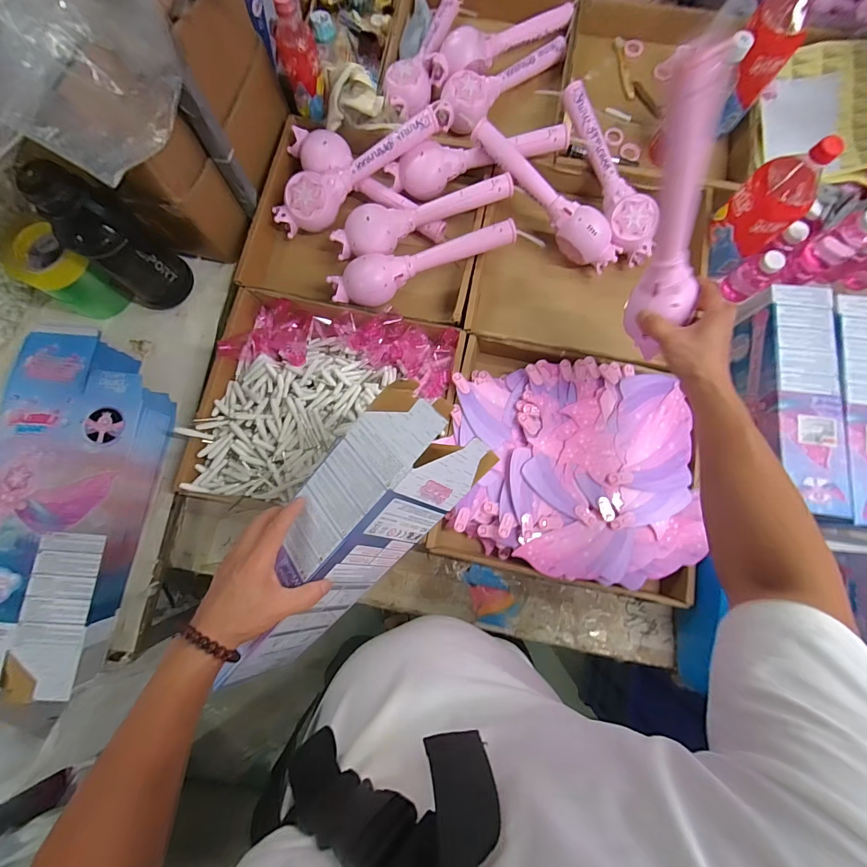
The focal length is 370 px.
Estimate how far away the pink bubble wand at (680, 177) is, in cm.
40.2
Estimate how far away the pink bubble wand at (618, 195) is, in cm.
63.3
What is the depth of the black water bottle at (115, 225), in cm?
55.2
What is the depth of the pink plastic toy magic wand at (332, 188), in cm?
63.6
